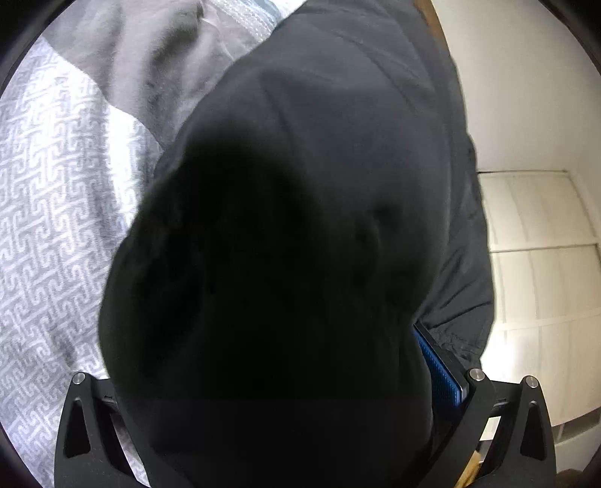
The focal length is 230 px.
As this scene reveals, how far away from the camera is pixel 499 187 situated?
138.0 centimetres

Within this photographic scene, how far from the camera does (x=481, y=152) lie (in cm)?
137.5
